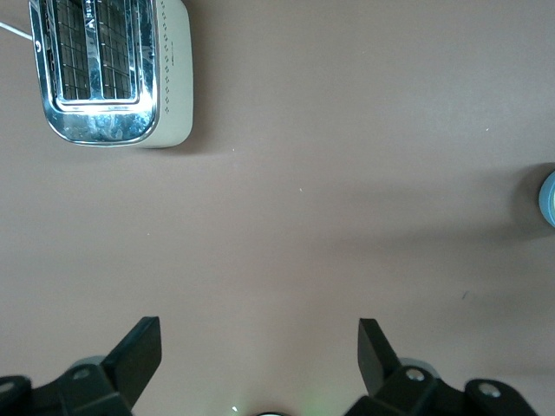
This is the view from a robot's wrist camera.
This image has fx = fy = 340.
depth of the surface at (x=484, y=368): 25.9 inches
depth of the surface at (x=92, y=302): 26.0 inches
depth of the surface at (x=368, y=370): 5.3 inches
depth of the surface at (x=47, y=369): 27.2 inches
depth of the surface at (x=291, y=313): 25.6 inches
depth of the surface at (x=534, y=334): 25.2 inches
